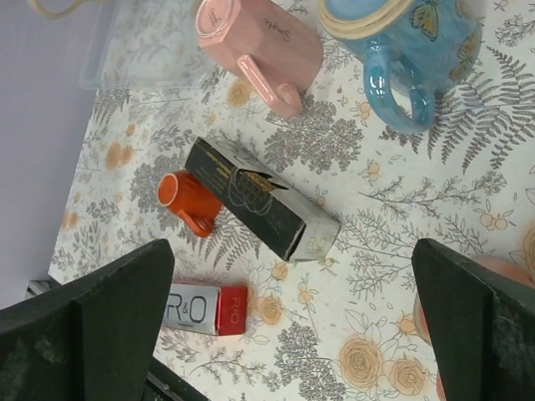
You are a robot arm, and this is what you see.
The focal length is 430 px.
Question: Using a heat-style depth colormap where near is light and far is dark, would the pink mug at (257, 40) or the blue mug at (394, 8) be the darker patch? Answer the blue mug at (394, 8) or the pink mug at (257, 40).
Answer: the pink mug

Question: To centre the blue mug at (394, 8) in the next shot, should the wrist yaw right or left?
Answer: right

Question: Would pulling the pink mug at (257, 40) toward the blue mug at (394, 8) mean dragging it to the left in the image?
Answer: no

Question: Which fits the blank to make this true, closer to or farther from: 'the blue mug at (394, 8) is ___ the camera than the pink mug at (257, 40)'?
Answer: closer to

